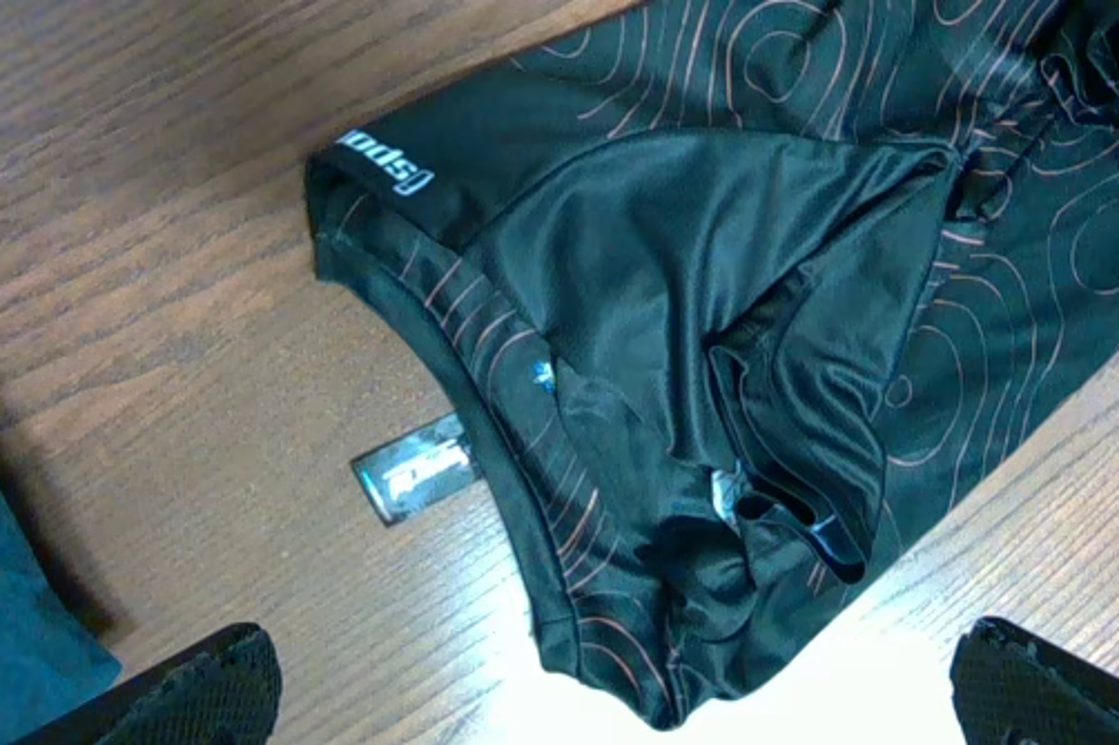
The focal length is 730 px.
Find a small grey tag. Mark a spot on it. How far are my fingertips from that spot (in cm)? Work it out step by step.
Where the fingertips would meet: pixel (610, 661), depth ~ 9.5 cm
Small grey tag: pixel (413, 473), depth ~ 29.4 cm
Ahead = object depth - fingertip depth = 29.4 - 9.5 = 19.9 cm
Right of the fingertips ~ -8.2 cm
Down from the fingertips ~ -0.6 cm
Total distance = sqrt(ahead**2 + right**2 + down**2) = sqrt(19.9**2 + (-8.2)**2 + (-0.6)**2) = 21.5 cm
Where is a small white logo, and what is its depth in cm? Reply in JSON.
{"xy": [382, 155], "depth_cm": 27.5}
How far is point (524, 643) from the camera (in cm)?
30.5
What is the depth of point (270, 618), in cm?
28.7
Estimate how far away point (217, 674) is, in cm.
8.1
